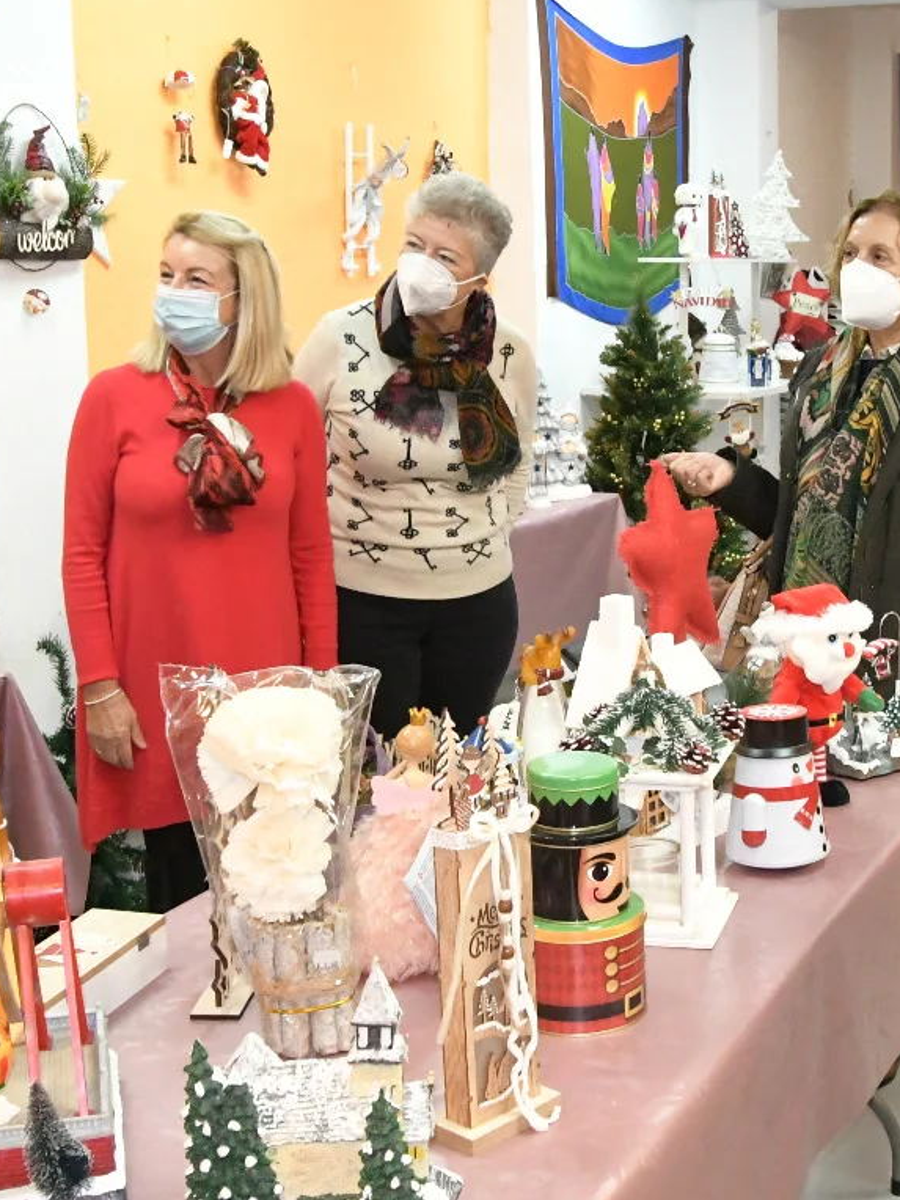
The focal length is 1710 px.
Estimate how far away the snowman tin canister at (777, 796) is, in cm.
197.0
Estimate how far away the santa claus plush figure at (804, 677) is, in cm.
217.8
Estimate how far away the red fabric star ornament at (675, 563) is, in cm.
220.1
